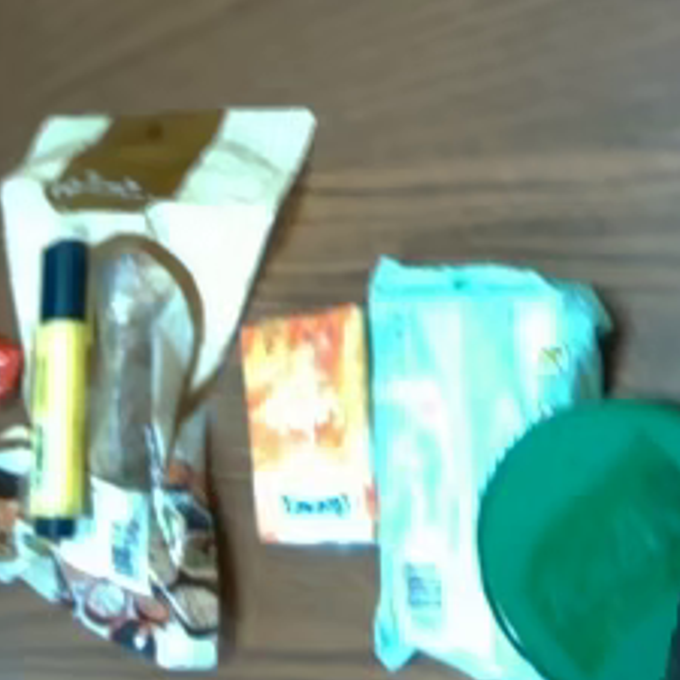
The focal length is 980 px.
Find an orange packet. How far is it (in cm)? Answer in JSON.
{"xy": [309, 415], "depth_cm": 32.9}
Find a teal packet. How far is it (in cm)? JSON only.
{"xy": [491, 330], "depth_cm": 28.5}
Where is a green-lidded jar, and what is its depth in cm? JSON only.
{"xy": [651, 494], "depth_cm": 20.2}
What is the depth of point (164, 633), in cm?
36.1
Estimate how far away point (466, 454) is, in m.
0.291
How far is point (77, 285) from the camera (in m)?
0.386
